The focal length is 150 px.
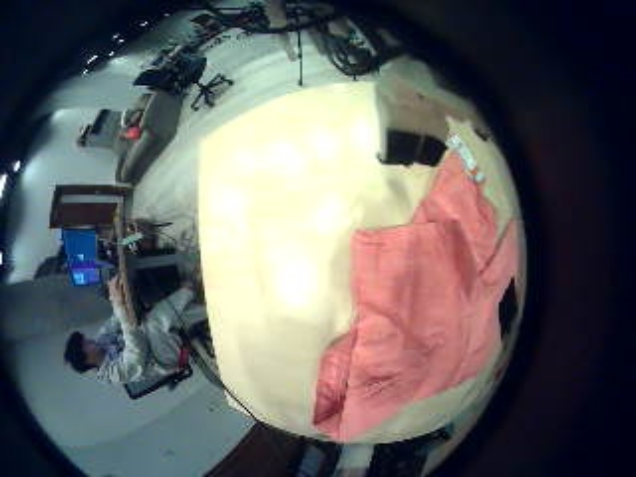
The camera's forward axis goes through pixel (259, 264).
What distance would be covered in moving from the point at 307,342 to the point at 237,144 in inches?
14.59

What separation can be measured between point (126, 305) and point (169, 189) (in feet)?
5.756

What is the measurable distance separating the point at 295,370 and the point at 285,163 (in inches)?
13.49

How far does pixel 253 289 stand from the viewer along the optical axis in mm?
250

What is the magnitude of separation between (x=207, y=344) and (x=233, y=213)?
1.726 metres

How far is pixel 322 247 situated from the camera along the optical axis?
184 millimetres

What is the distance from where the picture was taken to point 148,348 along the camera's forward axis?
29.95 inches

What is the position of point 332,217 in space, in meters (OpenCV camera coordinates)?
(0.093, -0.060, 0.173)

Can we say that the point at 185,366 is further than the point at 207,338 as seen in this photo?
No

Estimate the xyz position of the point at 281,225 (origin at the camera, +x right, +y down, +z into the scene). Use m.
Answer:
(0.031, -0.057, 0.211)

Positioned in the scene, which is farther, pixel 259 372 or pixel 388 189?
pixel 259 372

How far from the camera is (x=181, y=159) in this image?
5.174ft

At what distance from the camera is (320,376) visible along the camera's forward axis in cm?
17.8

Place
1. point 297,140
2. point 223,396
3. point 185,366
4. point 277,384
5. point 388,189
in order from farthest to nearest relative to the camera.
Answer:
point 223,396, point 185,366, point 277,384, point 297,140, point 388,189

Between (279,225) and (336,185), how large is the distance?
9.6 centimetres

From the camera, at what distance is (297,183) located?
7.46 inches

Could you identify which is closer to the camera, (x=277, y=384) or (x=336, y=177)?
(x=336, y=177)

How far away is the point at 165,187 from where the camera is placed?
1.831 m

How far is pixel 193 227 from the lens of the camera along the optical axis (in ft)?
4.978

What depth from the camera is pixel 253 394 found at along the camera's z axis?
295 mm

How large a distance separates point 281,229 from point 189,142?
7.293ft

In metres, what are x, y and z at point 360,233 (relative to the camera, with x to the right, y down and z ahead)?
(0.117, -0.036, 0.151)

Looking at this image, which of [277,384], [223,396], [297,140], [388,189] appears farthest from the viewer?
[223,396]
